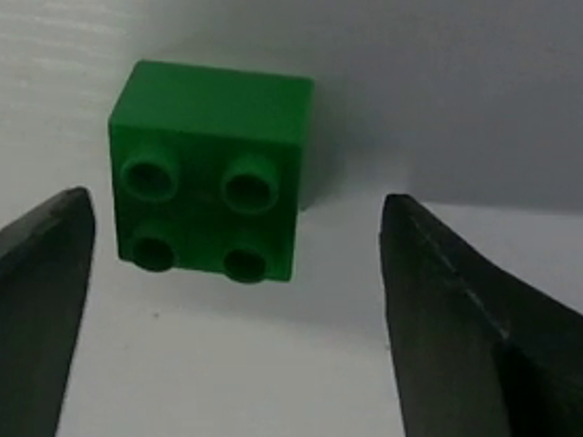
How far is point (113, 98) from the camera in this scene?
148mm

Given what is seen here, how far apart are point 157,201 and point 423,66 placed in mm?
49

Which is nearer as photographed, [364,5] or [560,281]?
[364,5]

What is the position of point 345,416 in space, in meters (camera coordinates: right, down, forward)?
(0.012, 0.046, 0.204)

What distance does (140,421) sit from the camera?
8.42 inches

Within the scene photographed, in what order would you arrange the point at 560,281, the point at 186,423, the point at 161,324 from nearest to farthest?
the point at 560,281, the point at 161,324, the point at 186,423

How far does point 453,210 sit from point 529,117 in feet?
0.080

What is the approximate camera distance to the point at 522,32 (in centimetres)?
13.2

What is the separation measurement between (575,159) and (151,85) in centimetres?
7.5

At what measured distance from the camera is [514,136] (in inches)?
5.71

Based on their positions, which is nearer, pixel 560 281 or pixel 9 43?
pixel 9 43

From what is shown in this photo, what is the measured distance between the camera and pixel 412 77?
5.47 inches

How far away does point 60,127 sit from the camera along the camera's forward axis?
15.4 centimetres

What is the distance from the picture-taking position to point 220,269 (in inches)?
5.72

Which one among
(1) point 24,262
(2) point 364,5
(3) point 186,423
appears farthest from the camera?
(3) point 186,423

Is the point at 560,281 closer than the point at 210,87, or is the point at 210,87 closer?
the point at 210,87

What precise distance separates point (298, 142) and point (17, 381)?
5.3 centimetres

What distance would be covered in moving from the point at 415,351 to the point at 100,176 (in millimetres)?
74

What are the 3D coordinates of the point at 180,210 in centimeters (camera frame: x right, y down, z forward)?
(-1.9, -0.2, 13.9)

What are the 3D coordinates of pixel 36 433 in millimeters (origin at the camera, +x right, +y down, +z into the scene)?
(-36, 30, 120)

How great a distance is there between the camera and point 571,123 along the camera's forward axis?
142mm

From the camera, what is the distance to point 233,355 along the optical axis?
19.3 centimetres
